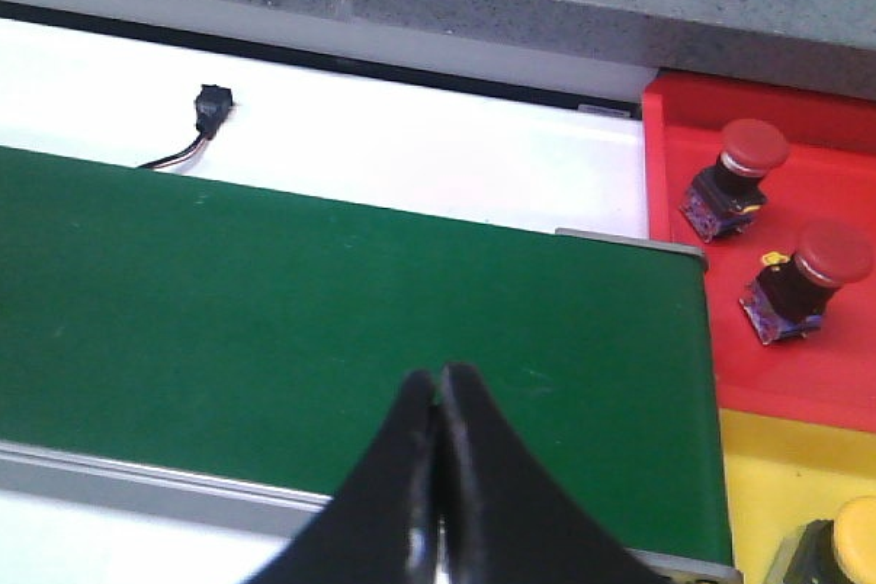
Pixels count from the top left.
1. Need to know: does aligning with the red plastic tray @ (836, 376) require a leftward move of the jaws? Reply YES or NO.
NO
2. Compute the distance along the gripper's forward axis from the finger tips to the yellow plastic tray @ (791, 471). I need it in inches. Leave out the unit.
8.2
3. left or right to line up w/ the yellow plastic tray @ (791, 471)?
right
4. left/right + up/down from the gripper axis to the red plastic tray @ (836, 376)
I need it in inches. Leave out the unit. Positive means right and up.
8.7, -5.9
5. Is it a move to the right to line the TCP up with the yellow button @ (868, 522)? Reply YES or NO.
YES
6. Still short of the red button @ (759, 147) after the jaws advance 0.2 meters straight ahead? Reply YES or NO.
YES
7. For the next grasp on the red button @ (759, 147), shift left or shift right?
right
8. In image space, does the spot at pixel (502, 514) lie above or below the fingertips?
below
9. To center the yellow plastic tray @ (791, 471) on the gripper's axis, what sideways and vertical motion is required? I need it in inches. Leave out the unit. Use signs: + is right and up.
7.1, -6.9
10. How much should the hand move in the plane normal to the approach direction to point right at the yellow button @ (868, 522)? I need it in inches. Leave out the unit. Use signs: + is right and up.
6.6, -5.4
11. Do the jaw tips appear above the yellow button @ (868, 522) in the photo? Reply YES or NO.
YES
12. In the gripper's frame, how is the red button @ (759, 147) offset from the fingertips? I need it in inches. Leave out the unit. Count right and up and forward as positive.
7.1, -1.1, 11.8
